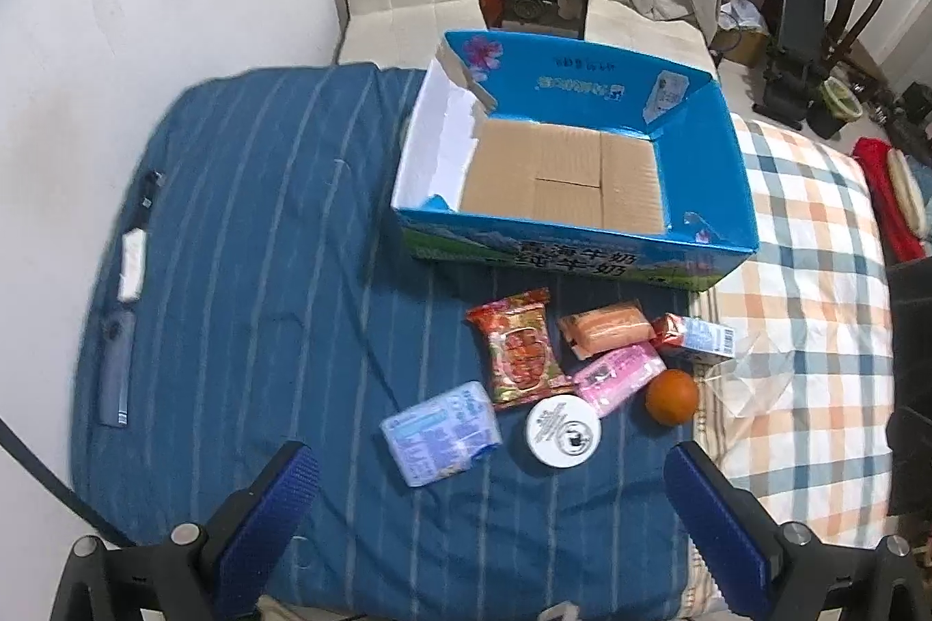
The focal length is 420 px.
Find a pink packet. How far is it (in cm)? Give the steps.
Pixel: (622, 374)
Edge pixels: (604, 355), (633, 395)
Size in the image = sqrt((633 - 604)^2 + (395 - 355)^2) = 49 px
Physical size: about 4.9 cm
Distance = focal length * physical size / size in the image = 420 * 4.9 / 49 = 42.0 cm
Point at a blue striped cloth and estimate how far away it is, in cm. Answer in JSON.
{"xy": [288, 318], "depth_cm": 40.6}
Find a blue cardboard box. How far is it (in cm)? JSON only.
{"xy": [549, 152], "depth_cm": 47.2}
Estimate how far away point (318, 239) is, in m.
0.430
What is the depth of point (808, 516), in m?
0.363
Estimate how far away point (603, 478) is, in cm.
38.3
